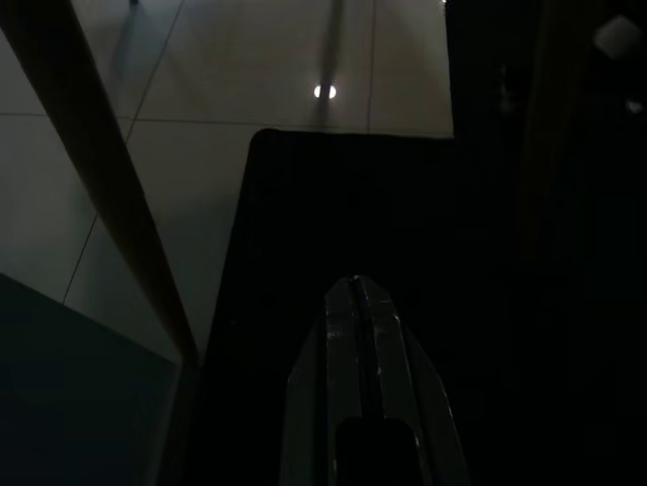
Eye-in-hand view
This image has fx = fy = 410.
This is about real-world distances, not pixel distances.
### Kindly provide the distance between point (x=351, y=16) and point (x=407, y=338). Round it.
133 cm

### ok so point (x=407, y=338) and point (x=351, y=16), which one is further away from the camera in this shot
Point (x=351, y=16)

### Which lies at the greater depth: point (x=356, y=119) or point (x=380, y=356)?
Point (x=356, y=119)

### dist point (x=94, y=159) to point (x=380, y=356)? Round it.
37 cm

